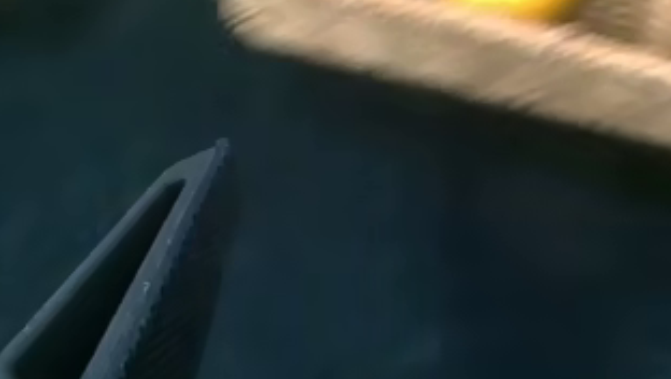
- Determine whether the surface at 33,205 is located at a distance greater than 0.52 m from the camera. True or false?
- false
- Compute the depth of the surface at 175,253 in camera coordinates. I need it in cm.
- roughly 10.3 cm
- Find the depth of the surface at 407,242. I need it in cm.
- roughly 26.6 cm
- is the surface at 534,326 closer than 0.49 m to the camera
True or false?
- true
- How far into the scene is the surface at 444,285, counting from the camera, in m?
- roughly 0.261 m
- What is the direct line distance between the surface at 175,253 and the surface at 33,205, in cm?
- roughly 21.2 cm
